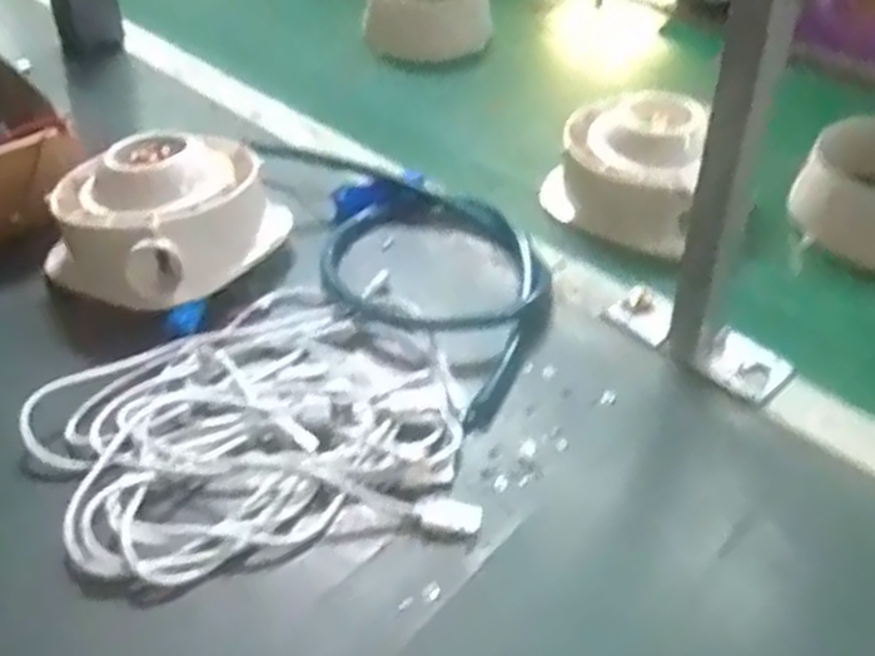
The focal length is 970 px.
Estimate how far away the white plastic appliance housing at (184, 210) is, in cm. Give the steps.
Opposite edges: (54, 219), (294, 219)
Actual size ≈ 15.5 cm
Size in pixels = 294 - 54 = 240 px
Depth = focal length * actual size / size in pixels = 970 * 15.5 / 240 = 62.6 cm
